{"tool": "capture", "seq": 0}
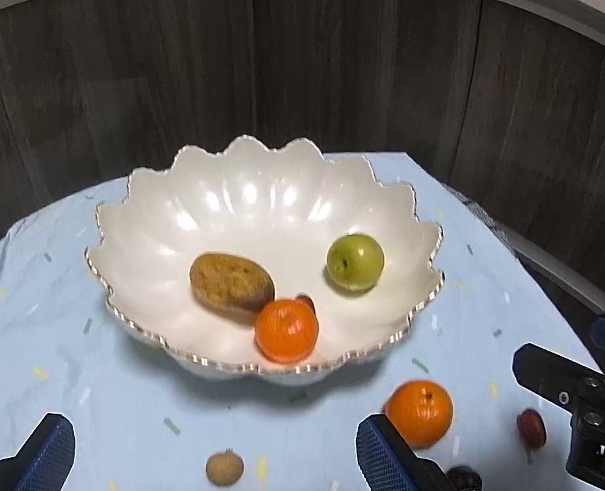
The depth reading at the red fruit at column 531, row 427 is 0.24 m.
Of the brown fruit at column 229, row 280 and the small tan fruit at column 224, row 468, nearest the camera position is the small tan fruit.
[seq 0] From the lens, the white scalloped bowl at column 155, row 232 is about 0.35 m away.
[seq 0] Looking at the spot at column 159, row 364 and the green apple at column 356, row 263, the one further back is the green apple at column 356, row 263.
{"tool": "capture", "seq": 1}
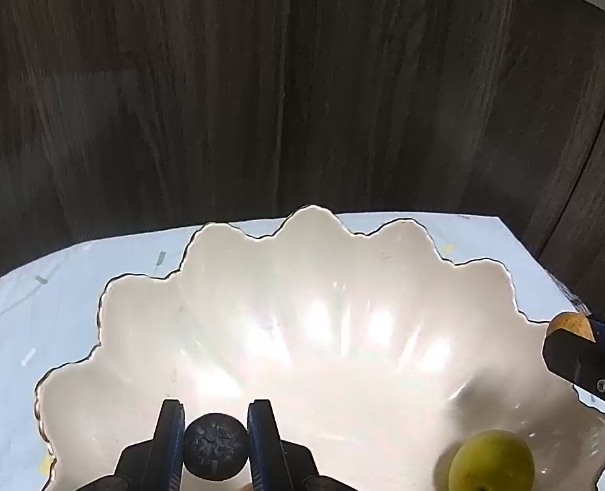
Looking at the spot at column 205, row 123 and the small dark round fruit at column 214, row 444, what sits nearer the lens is the small dark round fruit at column 214, row 444.
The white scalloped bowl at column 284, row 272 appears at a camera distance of 0.23 m.
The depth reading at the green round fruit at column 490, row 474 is 0.15 m.
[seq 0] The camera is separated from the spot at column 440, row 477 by 0.08 m.
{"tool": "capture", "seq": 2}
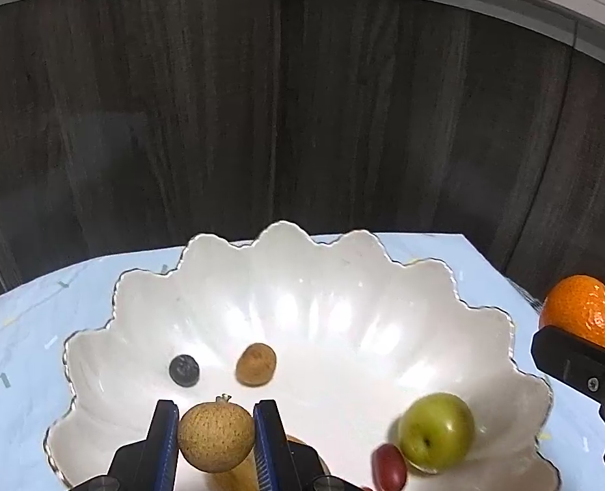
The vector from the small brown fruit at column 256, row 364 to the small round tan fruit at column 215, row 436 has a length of 0.15 m.
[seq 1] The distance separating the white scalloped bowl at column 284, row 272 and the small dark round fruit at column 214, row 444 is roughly 0.14 m.
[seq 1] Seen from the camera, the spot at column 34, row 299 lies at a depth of 0.24 m.
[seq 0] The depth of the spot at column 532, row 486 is 0.22 m.
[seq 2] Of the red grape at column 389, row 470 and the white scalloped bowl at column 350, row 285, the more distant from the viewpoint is the white scalloped bowl.
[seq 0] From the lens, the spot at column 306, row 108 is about 0.67 m away.
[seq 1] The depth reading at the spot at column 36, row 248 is 0.32 m.
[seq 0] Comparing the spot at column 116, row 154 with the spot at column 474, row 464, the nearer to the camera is the spot at column 474, row 464.
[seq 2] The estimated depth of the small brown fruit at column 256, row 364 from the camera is 0.25 m.
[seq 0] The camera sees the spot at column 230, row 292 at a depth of 0.28 m.
